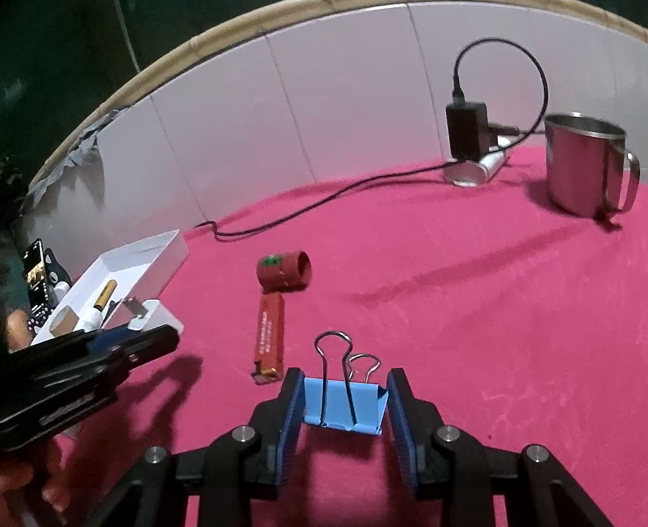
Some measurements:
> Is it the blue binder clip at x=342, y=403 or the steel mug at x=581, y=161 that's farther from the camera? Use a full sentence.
Of the blue binder clip at x=342, y=403 and the steel mug at x=581, y=161, the more remote from the camera is the steel mug.
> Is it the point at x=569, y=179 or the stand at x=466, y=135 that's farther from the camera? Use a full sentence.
Of the point at x=569, y=179 and the stand at x=466, y=135, the more remote from the camera is the stand at x=466, y=135.
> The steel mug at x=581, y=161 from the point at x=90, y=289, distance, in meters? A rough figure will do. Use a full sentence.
From the steel mug at x=581, y=161 to the point at x=90, y=289 it is 0.72 meters.
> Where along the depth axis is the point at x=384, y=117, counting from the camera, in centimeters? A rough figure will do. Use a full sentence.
From where the picture was taken, the point at x=384, y=117 is about 39 centimeters away.
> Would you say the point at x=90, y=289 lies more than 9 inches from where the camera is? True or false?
true
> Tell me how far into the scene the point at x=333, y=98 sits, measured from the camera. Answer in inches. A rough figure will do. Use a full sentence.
The depth of the point at x=333, y=98 is 15 inches.
